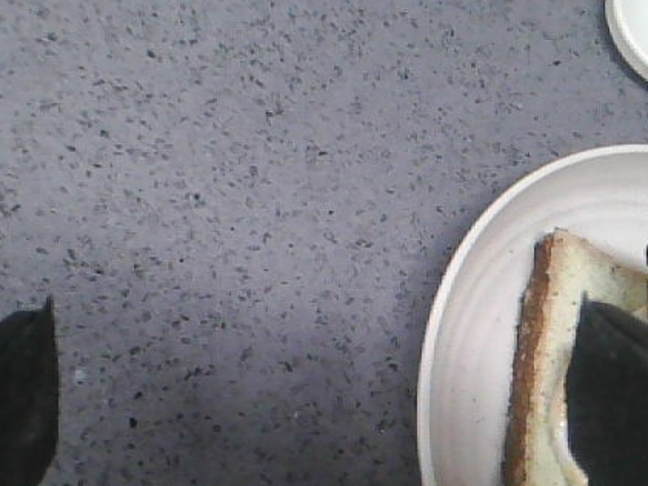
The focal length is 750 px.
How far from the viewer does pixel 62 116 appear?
232 millimetres

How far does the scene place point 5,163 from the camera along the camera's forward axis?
0.732ft

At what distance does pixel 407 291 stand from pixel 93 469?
0.107 m

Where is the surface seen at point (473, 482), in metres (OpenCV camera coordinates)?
(0.044, 0.070, 0.232)

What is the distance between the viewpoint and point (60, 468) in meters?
0.203

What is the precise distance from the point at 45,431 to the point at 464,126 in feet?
0.677

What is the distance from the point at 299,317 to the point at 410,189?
6.1 centimetres

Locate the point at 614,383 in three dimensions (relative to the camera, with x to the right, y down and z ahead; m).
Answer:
(0.035, 0.017, 0.095)

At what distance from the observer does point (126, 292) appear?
0.222 m

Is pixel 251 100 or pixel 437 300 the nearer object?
pixel 437 300

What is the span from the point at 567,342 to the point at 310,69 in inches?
4.86

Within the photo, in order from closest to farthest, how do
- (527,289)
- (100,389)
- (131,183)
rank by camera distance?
(100,389) → (131,183) → (527,289)

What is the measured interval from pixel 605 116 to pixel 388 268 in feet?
0.380

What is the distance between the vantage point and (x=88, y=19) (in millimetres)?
245

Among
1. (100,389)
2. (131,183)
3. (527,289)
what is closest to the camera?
(100,389)

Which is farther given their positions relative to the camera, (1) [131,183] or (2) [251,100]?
(2) [251,100]

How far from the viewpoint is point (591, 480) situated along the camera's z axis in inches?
3.99

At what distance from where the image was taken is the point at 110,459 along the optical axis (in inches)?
8.16

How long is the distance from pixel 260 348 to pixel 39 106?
0.101m

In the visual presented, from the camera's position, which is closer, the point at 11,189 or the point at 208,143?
the point at 11,189

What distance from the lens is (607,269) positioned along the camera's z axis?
24.7 centimetres

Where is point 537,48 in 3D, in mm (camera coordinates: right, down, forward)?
(85, -77, 296)

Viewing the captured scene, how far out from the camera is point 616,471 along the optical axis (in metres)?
0.095
